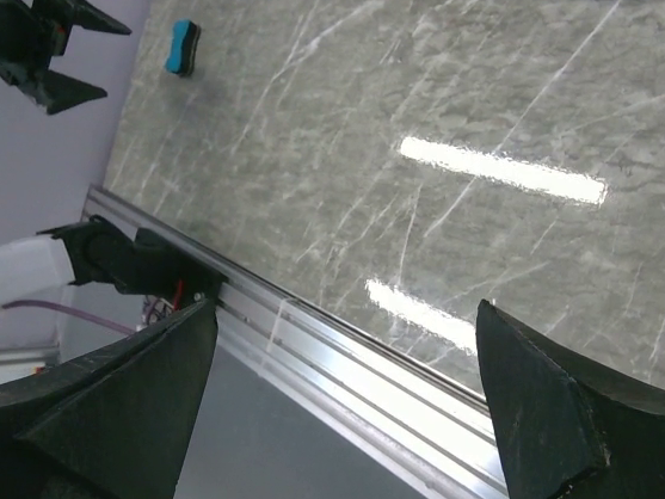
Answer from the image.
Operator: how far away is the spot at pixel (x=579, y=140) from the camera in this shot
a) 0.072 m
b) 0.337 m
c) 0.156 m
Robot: b
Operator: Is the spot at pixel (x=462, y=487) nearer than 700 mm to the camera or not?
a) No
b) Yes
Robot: b
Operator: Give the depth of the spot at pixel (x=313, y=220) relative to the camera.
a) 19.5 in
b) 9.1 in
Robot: a
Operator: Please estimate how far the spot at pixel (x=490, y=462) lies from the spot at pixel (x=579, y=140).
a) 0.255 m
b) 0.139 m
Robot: a
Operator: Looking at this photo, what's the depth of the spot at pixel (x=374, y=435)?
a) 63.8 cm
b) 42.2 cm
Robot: b
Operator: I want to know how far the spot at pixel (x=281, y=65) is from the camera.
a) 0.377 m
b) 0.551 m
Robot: b
